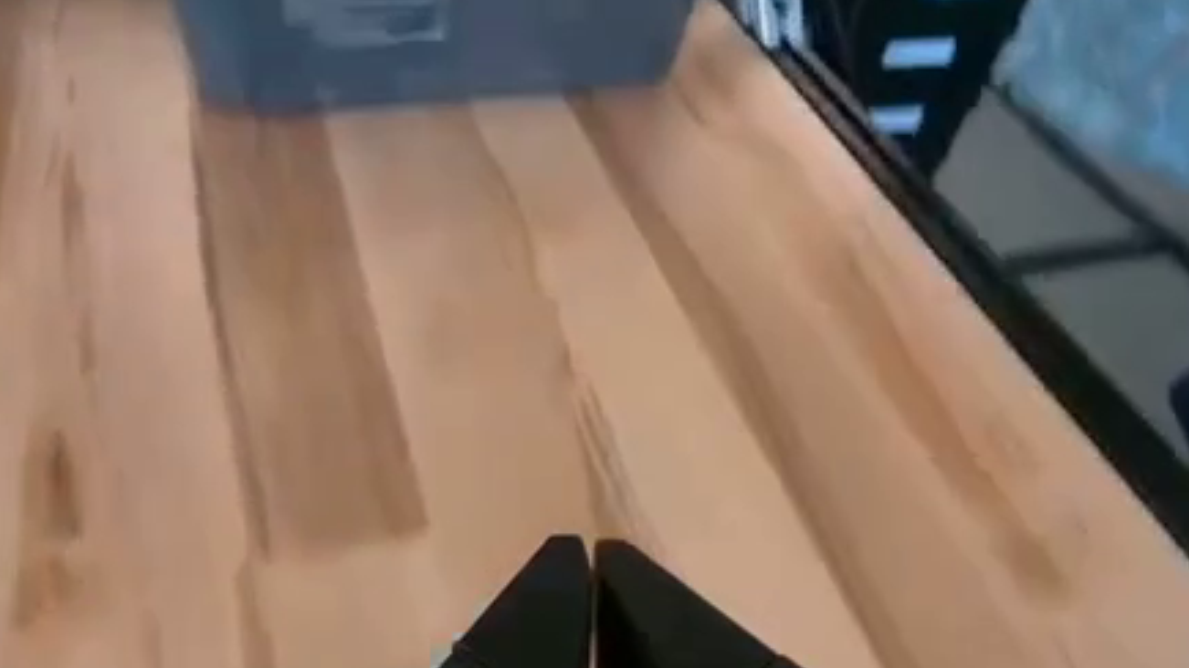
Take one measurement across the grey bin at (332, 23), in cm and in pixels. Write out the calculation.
Actual size ≈ 16.7 cm
Edges: (182, 21), (686, 21)
Size in pixels = 686 - 182 = 504 px
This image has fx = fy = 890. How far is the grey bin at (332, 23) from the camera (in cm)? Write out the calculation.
Depth = focal length × actual size / size in pixels = 890 × 16.7 / 504 = 29.5 cm
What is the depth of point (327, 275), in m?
0.243
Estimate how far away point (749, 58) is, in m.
0.345
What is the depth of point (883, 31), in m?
0.494
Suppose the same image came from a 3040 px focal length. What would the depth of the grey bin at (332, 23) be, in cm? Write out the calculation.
Depth = focal length × actual size / size in pixels = 3040 × 16.7 / 504 = 100.7 cm
